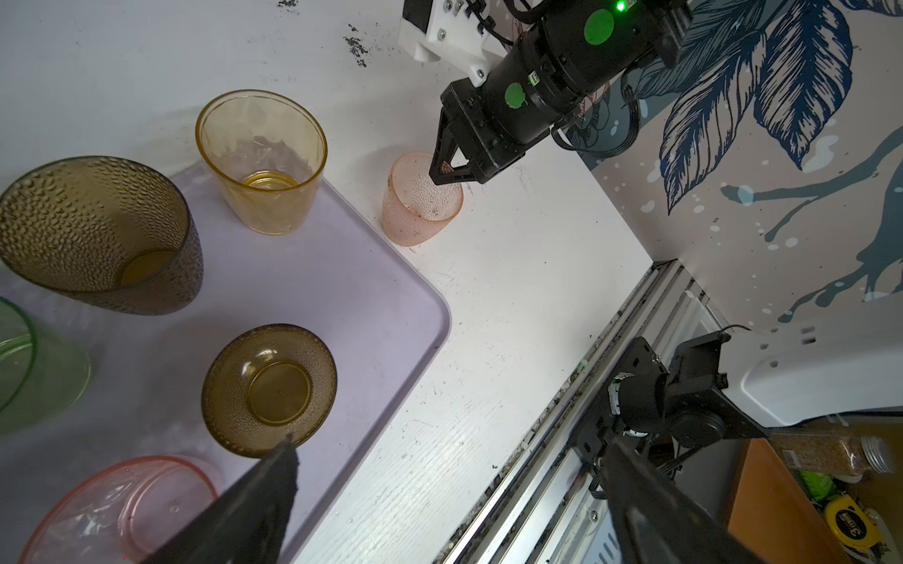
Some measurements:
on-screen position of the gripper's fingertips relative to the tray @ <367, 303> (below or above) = below
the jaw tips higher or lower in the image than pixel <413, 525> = higher
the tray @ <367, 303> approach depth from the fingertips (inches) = 8.3
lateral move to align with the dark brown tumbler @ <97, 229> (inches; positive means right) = -9.1
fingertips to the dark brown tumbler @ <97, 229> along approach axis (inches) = 5.6
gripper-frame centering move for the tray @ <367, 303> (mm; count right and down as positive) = [-79, 78]
